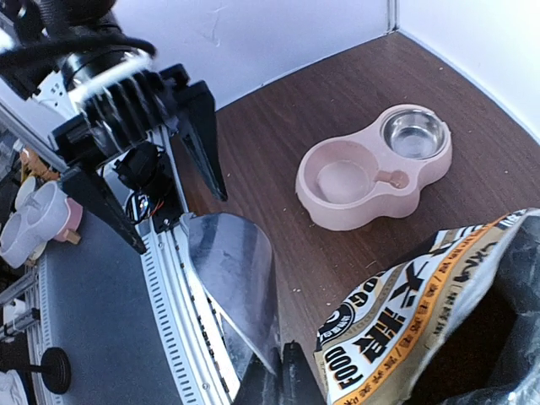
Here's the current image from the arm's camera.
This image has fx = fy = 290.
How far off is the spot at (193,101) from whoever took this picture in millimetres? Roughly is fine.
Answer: 179 millimetres
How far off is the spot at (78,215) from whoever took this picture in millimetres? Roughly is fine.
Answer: 589 millimetres
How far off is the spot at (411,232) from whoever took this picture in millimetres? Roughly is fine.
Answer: 419 millimetres
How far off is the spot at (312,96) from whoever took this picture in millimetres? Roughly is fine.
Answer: 611 millimetres
